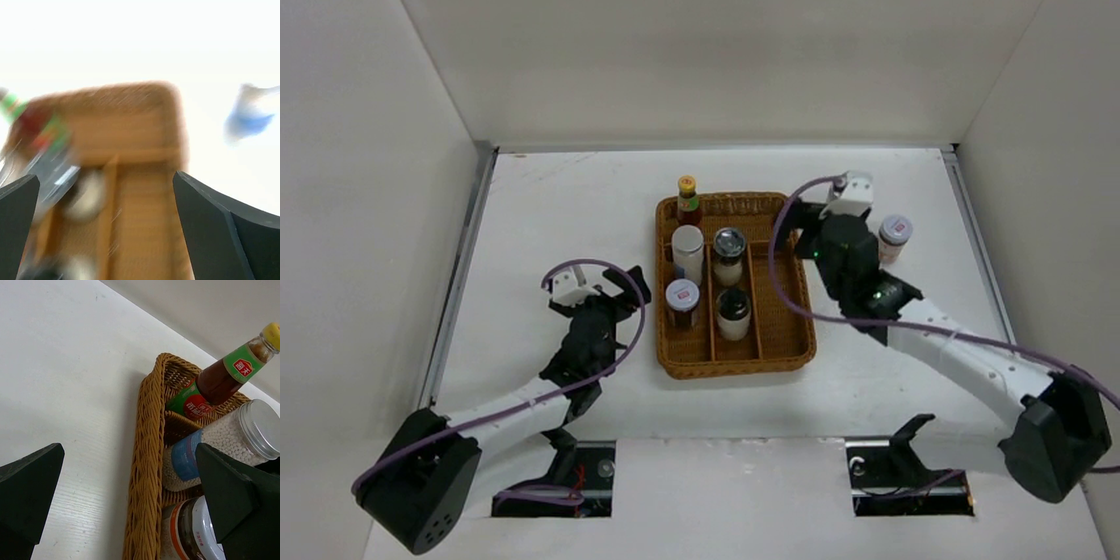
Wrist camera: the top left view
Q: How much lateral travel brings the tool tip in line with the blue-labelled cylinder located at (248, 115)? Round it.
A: For the blue-labelled cylinder located at (248, 115): 17 cm to the right.
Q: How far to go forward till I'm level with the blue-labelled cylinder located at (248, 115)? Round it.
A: Around 13 cm to go.
